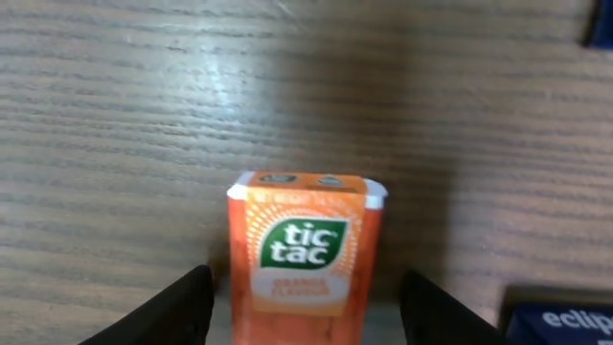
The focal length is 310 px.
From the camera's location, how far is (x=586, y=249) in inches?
3.61

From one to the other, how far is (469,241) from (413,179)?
0.03 meters

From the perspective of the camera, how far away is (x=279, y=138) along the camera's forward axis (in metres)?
0.08

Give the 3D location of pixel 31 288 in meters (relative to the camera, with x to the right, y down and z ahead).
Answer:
(-0.085, 0.037, 0.098)

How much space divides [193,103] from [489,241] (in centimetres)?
9.4

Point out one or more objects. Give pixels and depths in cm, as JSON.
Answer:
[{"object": "orange candy box", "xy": [306, 251], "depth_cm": 7.5}, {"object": "counter", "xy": [114, 115], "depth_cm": 8.3}]

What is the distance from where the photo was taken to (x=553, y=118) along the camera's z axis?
0.269 feet

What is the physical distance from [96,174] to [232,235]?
45 millimetres

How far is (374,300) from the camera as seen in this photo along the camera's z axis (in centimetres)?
9.7

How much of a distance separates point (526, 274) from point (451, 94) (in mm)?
61

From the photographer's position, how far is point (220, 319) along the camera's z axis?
0.326 ft

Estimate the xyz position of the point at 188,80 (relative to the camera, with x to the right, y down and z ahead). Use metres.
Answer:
(-0.029, -0.024, 0.081)

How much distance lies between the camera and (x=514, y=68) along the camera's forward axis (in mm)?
79

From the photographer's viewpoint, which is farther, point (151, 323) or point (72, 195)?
point (72, 195)

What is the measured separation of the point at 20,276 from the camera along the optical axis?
0.10 metres

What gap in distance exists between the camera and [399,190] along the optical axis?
8.8cm
